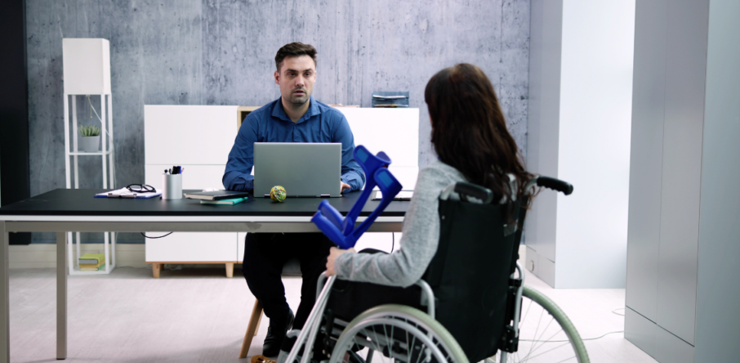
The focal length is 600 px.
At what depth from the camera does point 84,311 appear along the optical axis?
11.4ft

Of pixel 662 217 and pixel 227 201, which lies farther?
pixel 662 217

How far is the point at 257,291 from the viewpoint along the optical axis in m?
2.60

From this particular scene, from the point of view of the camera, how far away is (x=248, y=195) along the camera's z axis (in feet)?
8.15

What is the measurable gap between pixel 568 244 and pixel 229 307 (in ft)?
7.56

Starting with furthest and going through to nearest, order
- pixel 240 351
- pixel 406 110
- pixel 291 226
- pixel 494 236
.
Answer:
pixel 406 110
pixel 240 351
pixel 291 226
pixel 494 236

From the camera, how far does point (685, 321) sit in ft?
8.59

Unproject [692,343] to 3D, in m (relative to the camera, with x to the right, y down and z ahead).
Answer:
(1.38, 0.69, 2.57)

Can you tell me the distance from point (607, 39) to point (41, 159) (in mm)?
4249

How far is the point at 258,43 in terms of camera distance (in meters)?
4.64

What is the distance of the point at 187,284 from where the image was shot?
4163 mm

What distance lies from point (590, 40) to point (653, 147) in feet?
4.62

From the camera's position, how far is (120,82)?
4597 millimetres

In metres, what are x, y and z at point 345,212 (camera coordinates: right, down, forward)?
(-0.09, 0.11, 2.14)

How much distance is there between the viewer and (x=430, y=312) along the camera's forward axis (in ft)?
4.91

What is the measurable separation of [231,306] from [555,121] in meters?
2.49

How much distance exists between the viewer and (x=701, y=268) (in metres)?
2.54

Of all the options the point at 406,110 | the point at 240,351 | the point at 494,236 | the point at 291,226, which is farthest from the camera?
the point at 406,110

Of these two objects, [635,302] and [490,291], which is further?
[635,302]

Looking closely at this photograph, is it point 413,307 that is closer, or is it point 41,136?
point 413,307

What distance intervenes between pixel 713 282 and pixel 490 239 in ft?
5.05

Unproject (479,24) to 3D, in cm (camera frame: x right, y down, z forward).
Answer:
(86, -124, 476)

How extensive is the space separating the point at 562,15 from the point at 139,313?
10.8 ft
